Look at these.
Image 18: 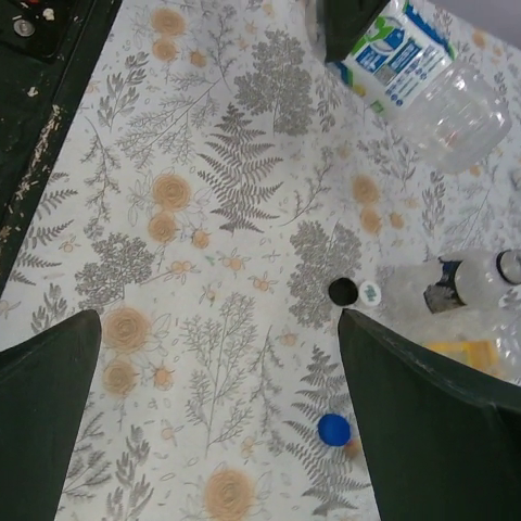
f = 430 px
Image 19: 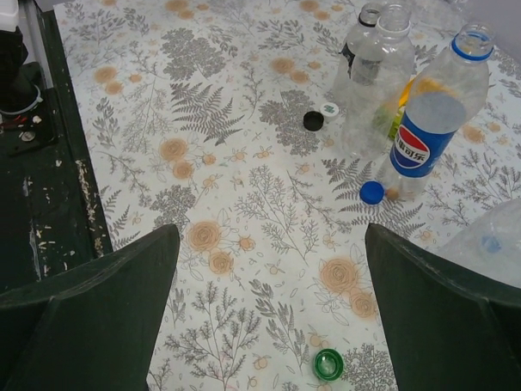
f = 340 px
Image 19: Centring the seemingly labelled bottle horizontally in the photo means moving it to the left.
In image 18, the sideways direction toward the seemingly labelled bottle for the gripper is right.
